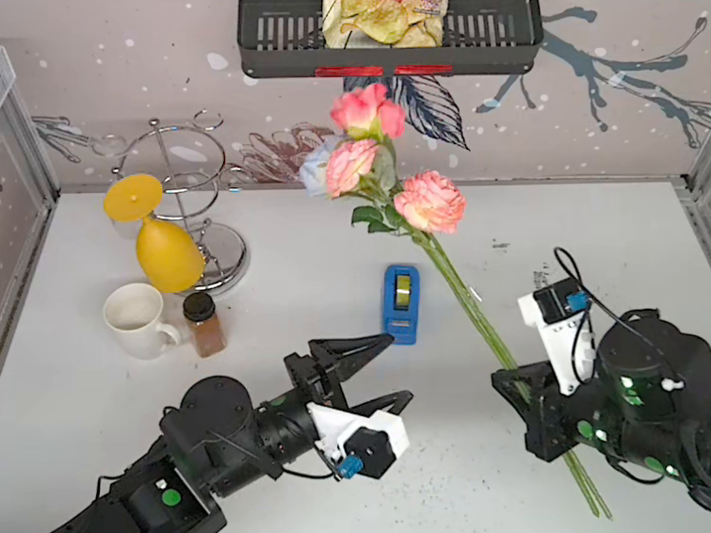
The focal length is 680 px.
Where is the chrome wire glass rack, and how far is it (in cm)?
(185, 153), 122.5 cm
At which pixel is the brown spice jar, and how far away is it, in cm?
(199, 308), 94.8 cm
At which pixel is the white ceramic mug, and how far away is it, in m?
(134, 312), 0.991 m
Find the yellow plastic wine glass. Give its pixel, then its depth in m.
(168, 257), 0.921 m
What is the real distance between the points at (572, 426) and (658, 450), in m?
0.076
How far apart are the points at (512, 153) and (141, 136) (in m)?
0.651
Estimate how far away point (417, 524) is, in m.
0.858
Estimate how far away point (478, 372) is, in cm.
67.7
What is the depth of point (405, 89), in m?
1.141
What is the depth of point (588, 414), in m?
0.561
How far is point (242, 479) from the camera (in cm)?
59.5
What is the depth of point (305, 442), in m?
0.610
